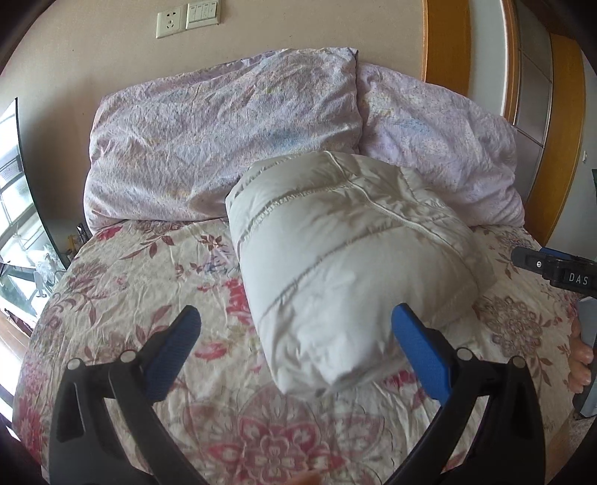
The floral bedsheet located at (141,283) lies at roughly 279 mm from the camera.
The folded white puffer jacket located at (346,257) lies at roughly 178 mm from the camera.
The lilac pillows located at (223,137) lies at roughly 369 mm from the camera.
